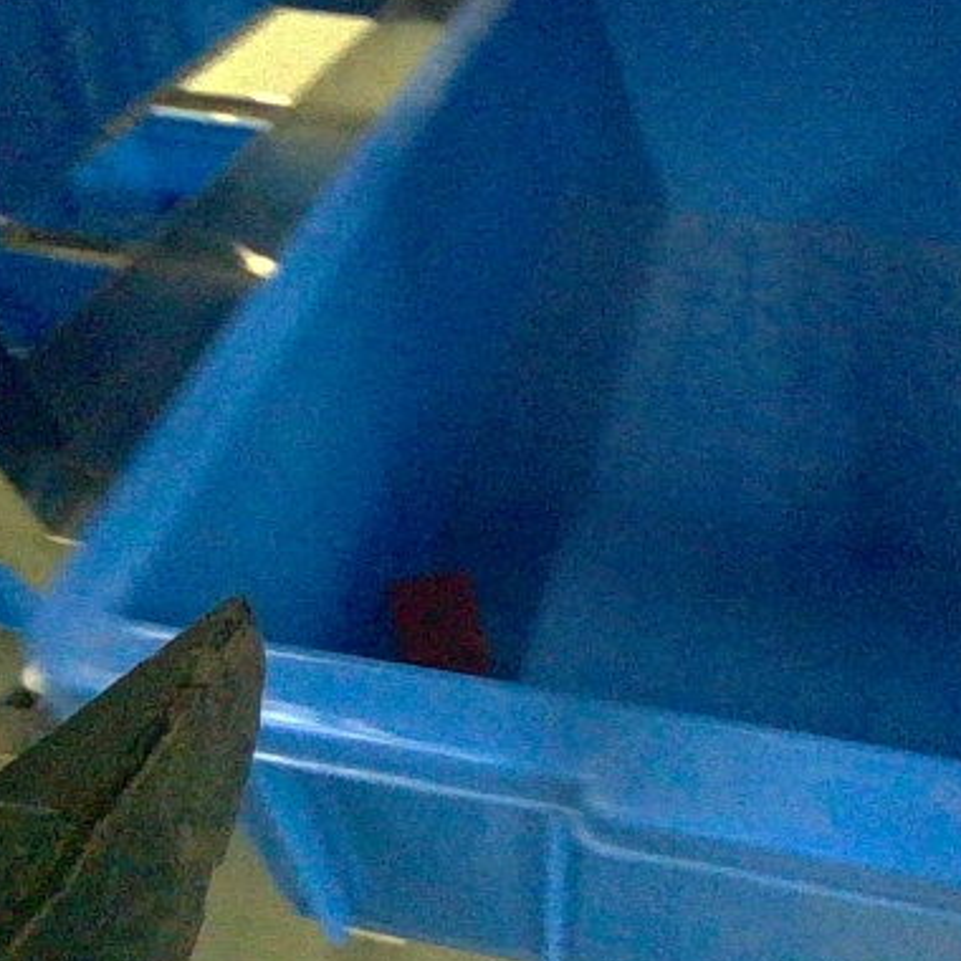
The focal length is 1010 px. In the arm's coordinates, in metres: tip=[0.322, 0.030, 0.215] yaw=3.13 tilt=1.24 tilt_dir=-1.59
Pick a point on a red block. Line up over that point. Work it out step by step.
Red block: pixel (441, 618)
Spot straight below the gripper: below the picture
Gap right in the picture ~ -0.065 m
Gap up in the picture ~ 0.133 m
Picture right, in the arm's axes = (cos(yaw), sin(yaw)) = (cos(3.13), sin(3.13)) = (-1.000, 0.012)
Picture up, in the arm's axes = (-sin(yaw), cos(yaw)) = (-0.012, -1.000)
Move = gap right * picture right + gap up * picture up = -0.065 * (-1.000, 0.012) + 0.133 * (-0.012, -1.000) = (0.063, -0.134) m
Goal = tip + move = (0.322, 0.030) + (0.063, -0.134) = (0.385, -0.104) m
Length of the move = sqrt(0.063**2 + (-0.134)**2) = 0.148 m
Lined up already (within 0.02 m)? 0.148 >= 0.02, so no
